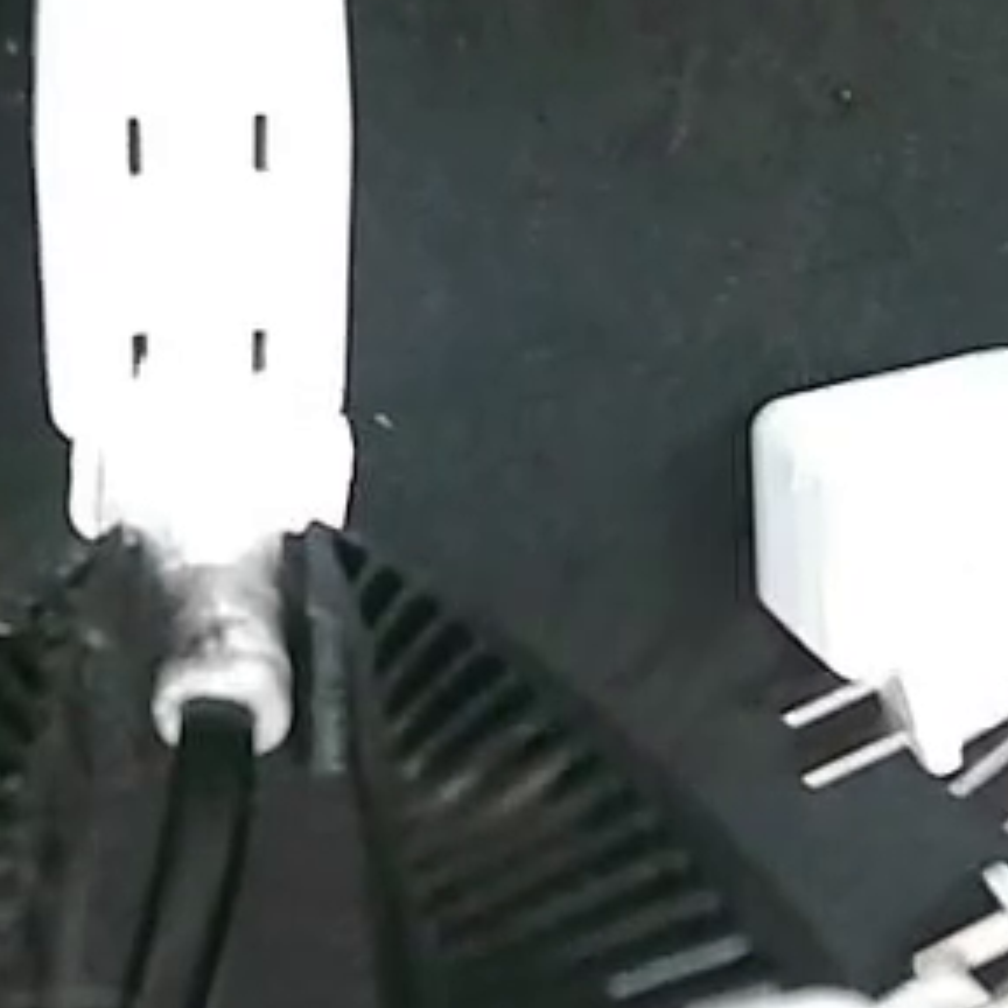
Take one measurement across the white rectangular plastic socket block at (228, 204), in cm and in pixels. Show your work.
True size ≈ 2.9 cm
Opposite edges: (40, 204), (348, 204)
Size in the image = 348 - 40 = 308 px
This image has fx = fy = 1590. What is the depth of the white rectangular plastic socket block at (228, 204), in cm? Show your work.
Distance = focal length * true size / size in the image = 1590 * 2.9 / 308 = 15.0 cm
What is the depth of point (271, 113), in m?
0.150
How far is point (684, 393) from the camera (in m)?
0.193
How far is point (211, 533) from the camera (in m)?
0.133
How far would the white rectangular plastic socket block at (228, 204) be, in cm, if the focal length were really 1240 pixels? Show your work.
Distance = focal length * true size / size in the image = 1240 * 2.9 / 308 = 11.7 cm
